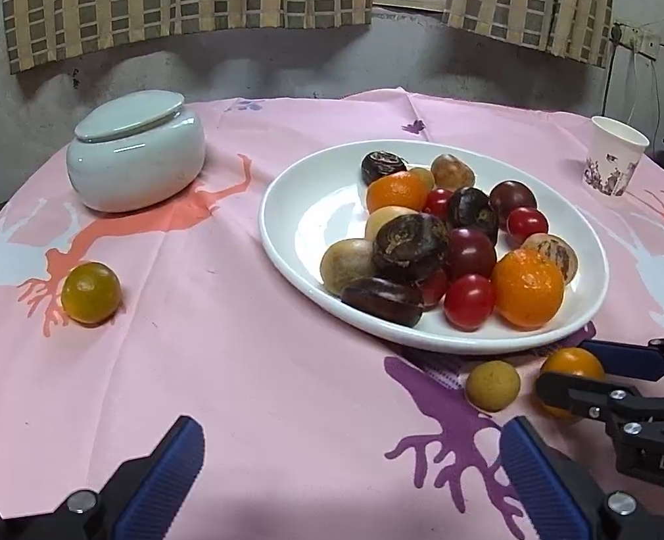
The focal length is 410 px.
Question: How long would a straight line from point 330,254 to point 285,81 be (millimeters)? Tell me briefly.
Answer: ~845 millimetres

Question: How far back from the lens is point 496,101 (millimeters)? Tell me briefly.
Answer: Depth: 992 millimetres.

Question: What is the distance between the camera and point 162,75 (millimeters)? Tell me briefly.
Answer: Maybe 875 millimetres.

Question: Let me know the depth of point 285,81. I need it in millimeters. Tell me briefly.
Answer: Maybe 932 millimetres.

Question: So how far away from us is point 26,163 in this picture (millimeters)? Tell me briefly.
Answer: 929 millimetres, roughly.

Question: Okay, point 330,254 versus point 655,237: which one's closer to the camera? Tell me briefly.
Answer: point 330,254

